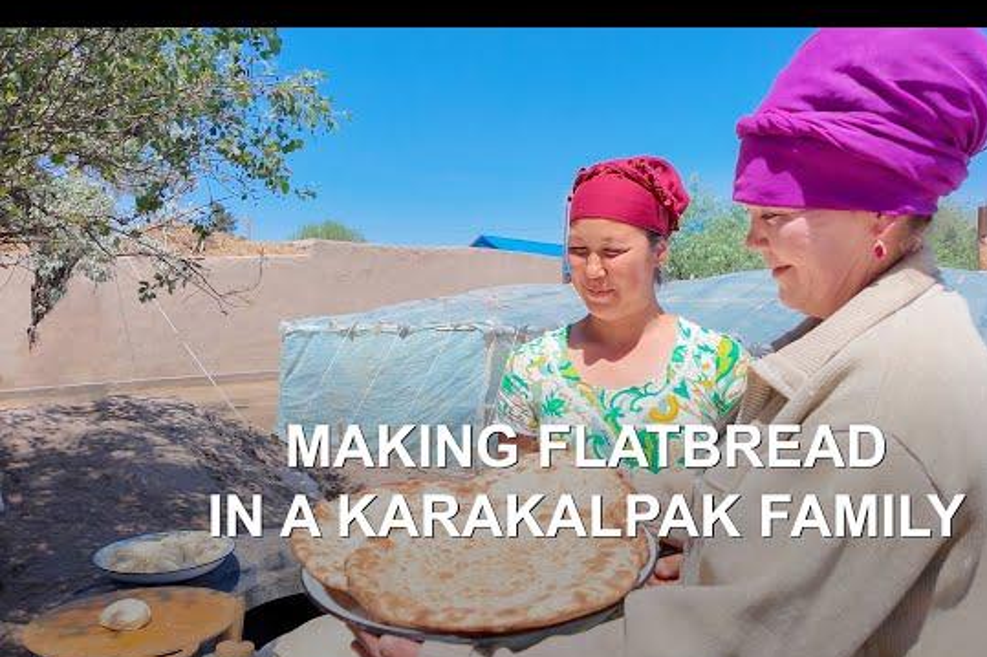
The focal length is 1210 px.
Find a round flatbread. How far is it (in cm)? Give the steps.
Location: (493, 577)
Opposite edges: (350, 584), (643, 562)
Apparent span = sqrt((643 - 350)^2 + (584 - 562)^2) = 294 px
Physical span: about 37.1 cm
Depth = focal length * physical span / apparent span = 1210 * 37.1 / 294 = 152.7 cm
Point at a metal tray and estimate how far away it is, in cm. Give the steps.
Location: (495, 639)
Opposite edges: (323, 610), (649, 577)
Apparent span = sqrt((649 - 323)^2 + (610 - 577)^2) = 328 px
Physical span: about 39.4 cm
Depth = focal length * physical span / apparent span = 1210 * 39.4 / 328 = 145.3 cm
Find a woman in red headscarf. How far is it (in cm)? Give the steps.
Location: (621, 324)
Opposite edges: (603, 456), (632, 160)
Apparent span = sqrt((632 - 603)^2 + (456 - 160)^2) = 297 px
Physical span: about 54.6 cm
Depth = focal length * physical span / apparent span = 1210 * 54.6 / 297 = 222.4 cm
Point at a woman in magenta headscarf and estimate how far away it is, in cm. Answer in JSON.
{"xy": [837, 376], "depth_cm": 128.2}
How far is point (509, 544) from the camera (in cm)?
168.2
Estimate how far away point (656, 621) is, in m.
1.271
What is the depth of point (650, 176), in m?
2.156
